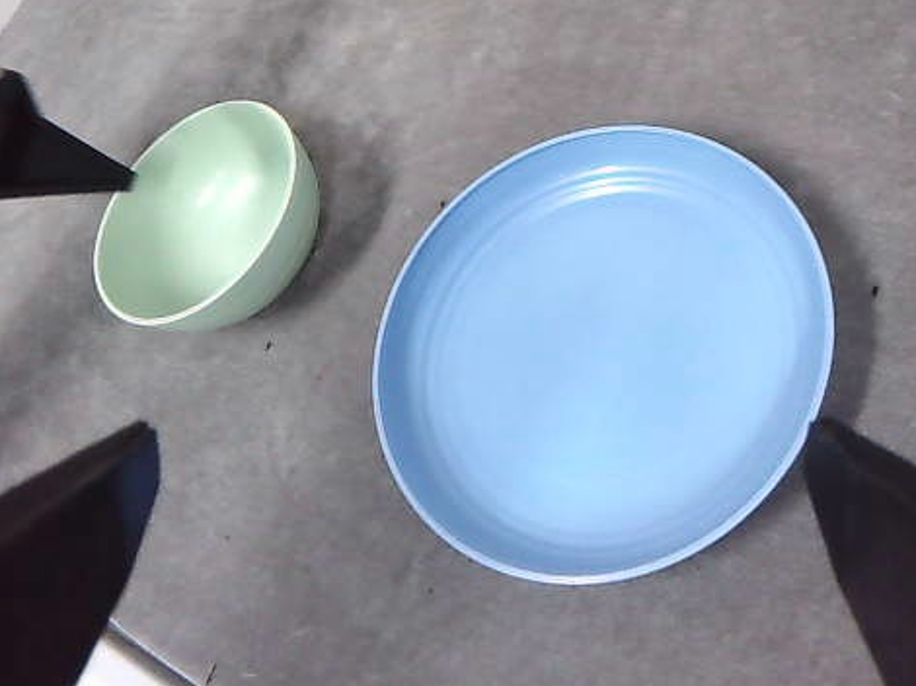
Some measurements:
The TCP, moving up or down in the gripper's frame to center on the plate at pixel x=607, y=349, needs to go 10.9 centimeters down.
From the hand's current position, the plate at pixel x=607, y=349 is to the right.
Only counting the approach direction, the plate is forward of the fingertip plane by 22.9 centimeters.
